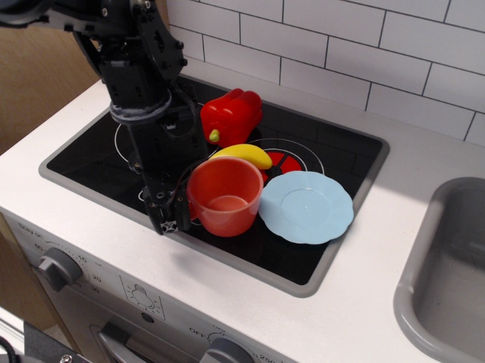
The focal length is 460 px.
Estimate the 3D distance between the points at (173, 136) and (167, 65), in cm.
4.7
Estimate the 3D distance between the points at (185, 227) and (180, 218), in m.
0.011
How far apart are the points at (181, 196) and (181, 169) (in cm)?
2.0
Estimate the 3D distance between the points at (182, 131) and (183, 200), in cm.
5.1
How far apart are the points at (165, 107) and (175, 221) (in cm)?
7.5
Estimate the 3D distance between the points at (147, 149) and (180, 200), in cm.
4.4
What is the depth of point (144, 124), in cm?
28.2
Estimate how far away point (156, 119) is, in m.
0.284
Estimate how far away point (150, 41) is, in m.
0.252
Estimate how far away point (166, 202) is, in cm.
28.9
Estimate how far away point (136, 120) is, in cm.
28.0
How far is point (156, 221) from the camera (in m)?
0.331
